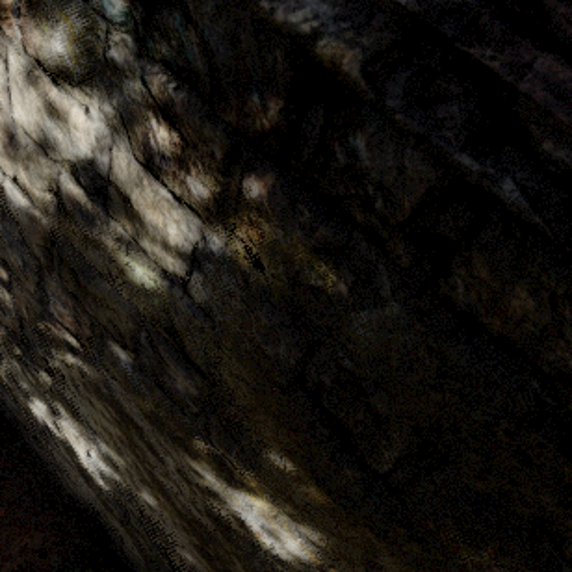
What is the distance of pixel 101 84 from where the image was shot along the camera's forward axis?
1.81 meters

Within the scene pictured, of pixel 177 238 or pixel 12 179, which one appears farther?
pixel 12 179

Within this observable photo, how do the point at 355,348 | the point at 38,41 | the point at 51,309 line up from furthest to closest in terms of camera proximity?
1. the point at 51,309
2. the point at 38,41
3. the point at 355,348

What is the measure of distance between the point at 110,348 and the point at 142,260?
880mm

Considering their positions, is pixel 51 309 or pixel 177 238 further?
pixel 51 309

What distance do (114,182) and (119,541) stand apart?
13.1 feet

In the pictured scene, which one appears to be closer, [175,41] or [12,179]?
[175,41]

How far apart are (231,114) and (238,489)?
6.17 feet

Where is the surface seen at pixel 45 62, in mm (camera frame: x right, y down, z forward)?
(-791, -754, 1966)

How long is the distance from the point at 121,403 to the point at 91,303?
0.69 meters

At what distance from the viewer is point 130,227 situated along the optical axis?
2.20 m

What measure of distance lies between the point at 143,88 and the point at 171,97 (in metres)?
0.12

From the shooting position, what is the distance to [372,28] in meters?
1.03

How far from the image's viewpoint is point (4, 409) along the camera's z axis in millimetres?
5675

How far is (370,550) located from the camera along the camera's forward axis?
7.46 ft

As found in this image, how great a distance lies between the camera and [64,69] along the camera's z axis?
6.27ft

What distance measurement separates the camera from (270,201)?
1.57m

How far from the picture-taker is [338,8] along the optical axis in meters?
1.05

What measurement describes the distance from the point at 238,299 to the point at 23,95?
1128mm

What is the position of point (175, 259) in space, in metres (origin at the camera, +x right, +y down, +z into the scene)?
(-0.37, -0.11, 2.10)

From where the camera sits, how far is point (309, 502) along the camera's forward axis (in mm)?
2406

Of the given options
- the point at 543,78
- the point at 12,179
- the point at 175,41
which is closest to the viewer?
the point at 543,78

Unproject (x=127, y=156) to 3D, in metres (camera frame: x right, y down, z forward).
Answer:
(-0.51, -0.43, 1.94)
